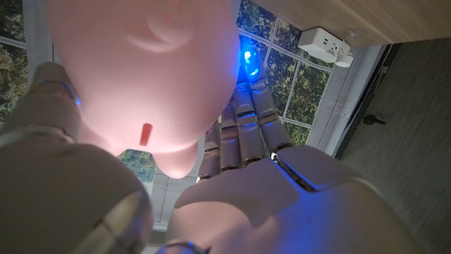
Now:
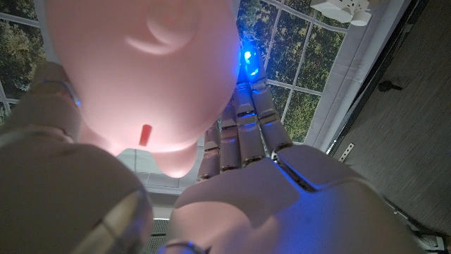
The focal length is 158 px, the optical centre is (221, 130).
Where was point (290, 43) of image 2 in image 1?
[280, 78]
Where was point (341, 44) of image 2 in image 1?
[327, 81]
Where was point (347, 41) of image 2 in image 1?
[332, 79]
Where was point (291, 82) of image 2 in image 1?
[281, 114]
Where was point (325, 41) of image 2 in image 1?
[313, 78]
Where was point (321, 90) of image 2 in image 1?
[311, 123]
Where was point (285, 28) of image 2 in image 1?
[274, 64]
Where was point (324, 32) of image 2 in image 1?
[311, 69]
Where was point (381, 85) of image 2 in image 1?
[366, 119]
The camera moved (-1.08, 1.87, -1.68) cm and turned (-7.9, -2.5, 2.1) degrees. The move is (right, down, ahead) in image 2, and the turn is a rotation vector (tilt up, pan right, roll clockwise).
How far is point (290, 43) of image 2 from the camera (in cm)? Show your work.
Same point in image 1: (280, 78)
Lens distortion: small, but non-square pixels can throw off triangulation
Depth by eye ~ 51.0 cm
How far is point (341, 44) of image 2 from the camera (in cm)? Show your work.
Same point in image 1: (327, 81)
Lens distortion: small, but non-square pixels can throw off triangulation
Depth by eye ~ 54.2 cm
